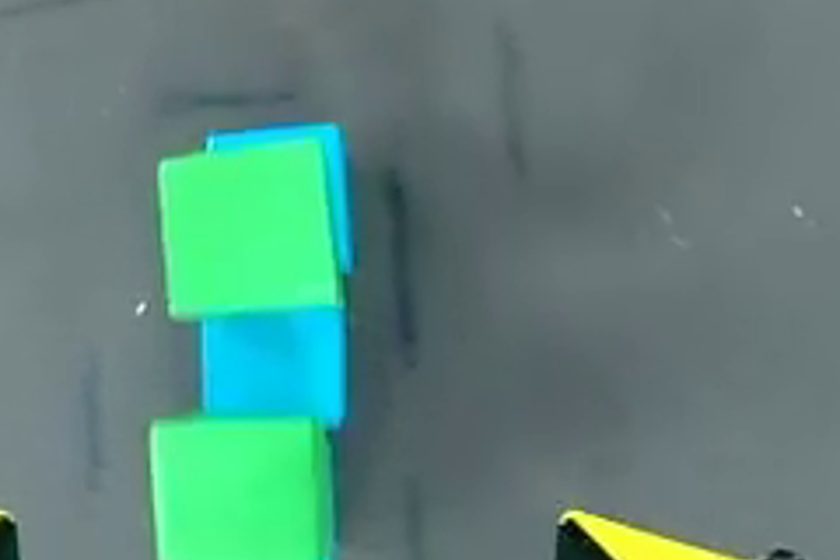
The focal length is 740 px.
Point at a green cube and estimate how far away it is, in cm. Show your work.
Location: (246, 229)
Opposite edges: (162, 238), (329, 222)
Apparent size = √((329 - 162)² + (238 - 222)²) = 168 px
Physical size ≈ 3.0 cm
Distance = focal length · physical size / apparent size = 740 · 3.0 / 168 = 13.2 cm
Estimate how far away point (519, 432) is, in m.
0.180
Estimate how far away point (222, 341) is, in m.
0.160
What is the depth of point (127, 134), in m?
0.197
